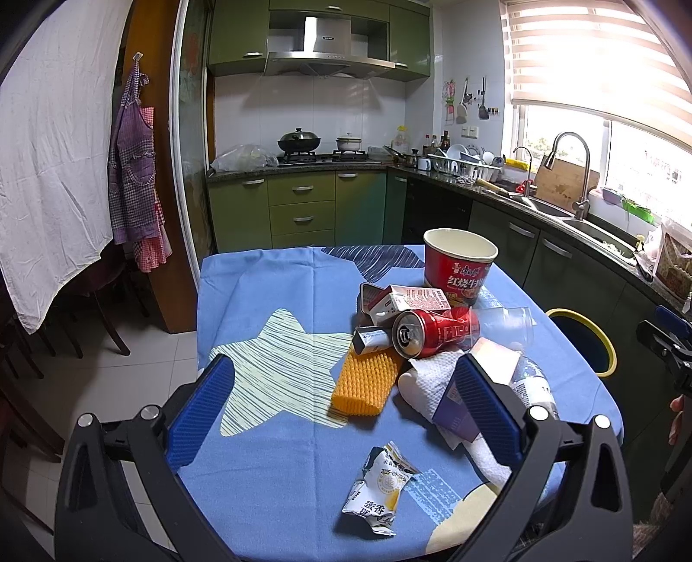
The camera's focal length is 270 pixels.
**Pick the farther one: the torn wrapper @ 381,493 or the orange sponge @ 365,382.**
The orange sponge

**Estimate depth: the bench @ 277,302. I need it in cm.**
About 44.5 cm

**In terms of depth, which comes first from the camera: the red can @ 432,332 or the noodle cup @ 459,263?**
The red can

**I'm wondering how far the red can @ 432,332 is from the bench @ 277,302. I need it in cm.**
About 27.2 cm

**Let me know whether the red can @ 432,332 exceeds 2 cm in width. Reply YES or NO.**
YES

